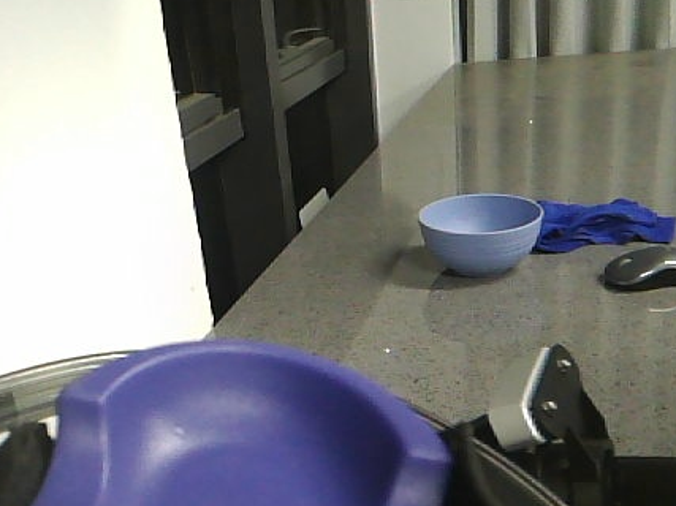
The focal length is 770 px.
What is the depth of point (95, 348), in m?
0.697
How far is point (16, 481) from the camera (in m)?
0.089
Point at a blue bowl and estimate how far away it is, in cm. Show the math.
Pixel: (467, 245)
Opposite edges: (423, 234), (537, 234)
Span in pixels = 537 - 423 = 114 px
Real span ~ 12.7 cm
Depth = focal length * real span / span in pixels = 770 * 12.7 / 114 = 85.8 cm
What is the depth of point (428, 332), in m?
0.830
